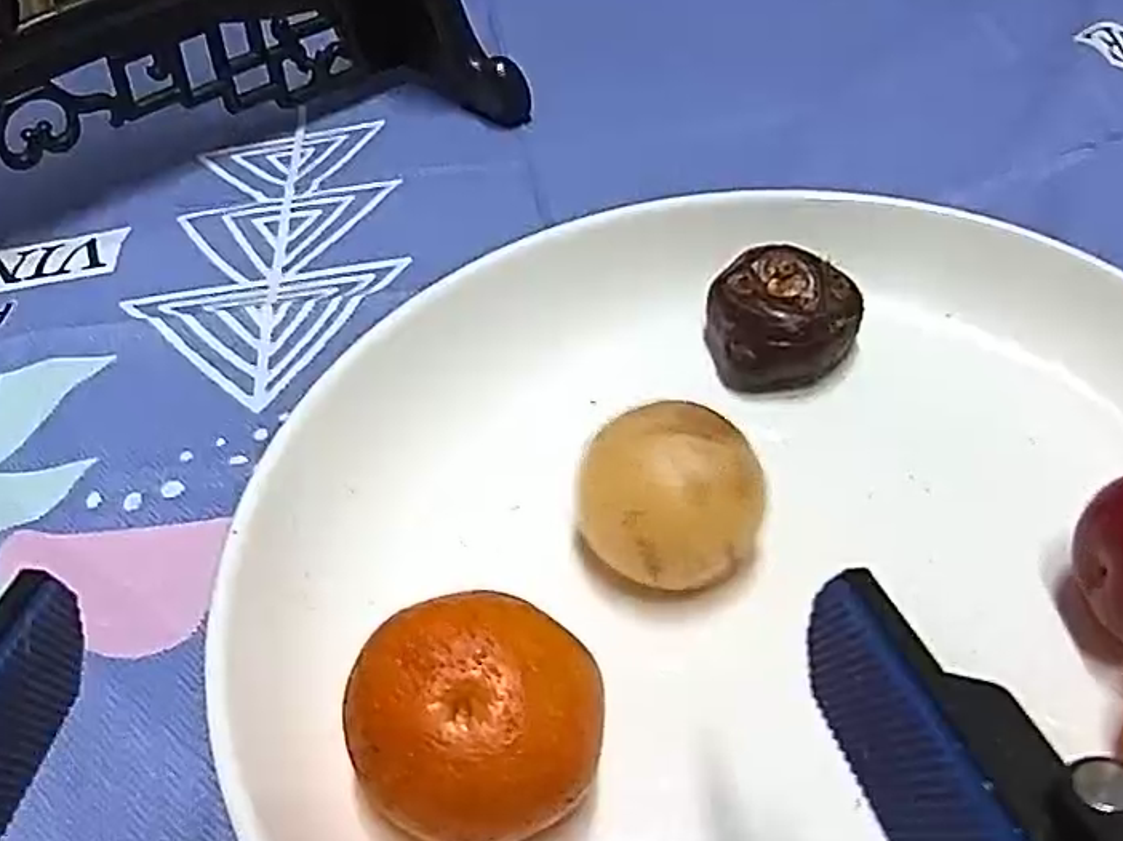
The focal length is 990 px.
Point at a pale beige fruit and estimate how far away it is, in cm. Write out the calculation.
Pixel: (669, 496)
Edges: (671, 400), (671, 597)
Apparent size = 597 - 400 = 197 px
Actual size: about 4.2 cm
Distance from the camera = focal length * actual size / apparent size = 990 * 4.2 / 197 = 21.1 cm
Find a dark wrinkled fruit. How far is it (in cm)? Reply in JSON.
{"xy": [781, 320], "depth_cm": 24.7}
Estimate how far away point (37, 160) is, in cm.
38.8
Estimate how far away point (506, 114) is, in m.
0.419
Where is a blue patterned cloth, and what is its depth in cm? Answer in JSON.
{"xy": [778, 69], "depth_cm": 42.5}
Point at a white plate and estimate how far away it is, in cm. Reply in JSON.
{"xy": [970, 293], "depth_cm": 25.2}
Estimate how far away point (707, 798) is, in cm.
16.7
